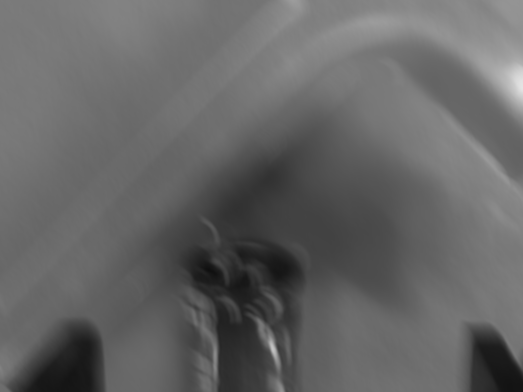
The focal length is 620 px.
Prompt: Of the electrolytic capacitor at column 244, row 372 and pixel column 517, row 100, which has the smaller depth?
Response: pixel column 517, row 100

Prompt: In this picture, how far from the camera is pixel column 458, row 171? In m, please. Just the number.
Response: 0.161

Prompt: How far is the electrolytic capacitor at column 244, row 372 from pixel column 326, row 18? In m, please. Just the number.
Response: 0.083

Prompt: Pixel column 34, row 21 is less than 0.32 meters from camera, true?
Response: Yes

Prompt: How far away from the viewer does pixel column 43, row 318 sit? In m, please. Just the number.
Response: 0.154

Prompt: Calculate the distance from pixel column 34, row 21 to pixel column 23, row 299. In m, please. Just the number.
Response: 0.071

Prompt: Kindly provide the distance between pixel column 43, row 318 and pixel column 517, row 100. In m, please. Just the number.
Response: 0.118

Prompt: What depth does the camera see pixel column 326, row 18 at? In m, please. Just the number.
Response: 0.124

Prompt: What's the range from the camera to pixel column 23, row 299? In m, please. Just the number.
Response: 0.154

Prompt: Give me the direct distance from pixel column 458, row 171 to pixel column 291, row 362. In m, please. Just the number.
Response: 0.065

